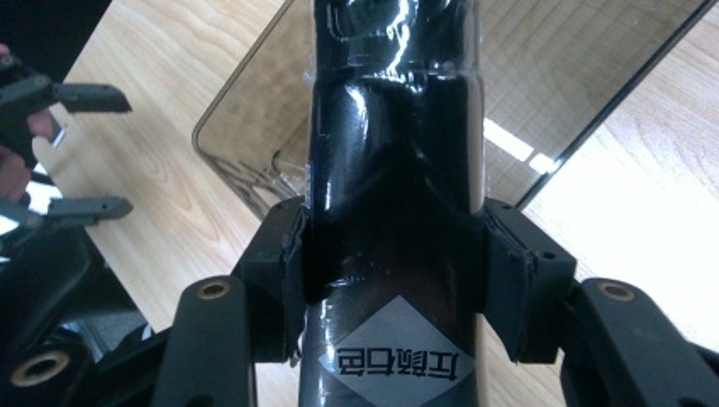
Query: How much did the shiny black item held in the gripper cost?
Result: Can't tell from the photo
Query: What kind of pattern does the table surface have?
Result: The table has a light wood-grain pattern.
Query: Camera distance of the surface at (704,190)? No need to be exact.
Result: 18 cm
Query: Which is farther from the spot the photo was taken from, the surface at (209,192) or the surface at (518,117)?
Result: The surface at (209,192)
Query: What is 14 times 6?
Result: 84
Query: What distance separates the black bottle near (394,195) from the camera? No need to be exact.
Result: 8 cm
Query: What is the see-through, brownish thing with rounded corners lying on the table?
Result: A clear plastic tray or bin
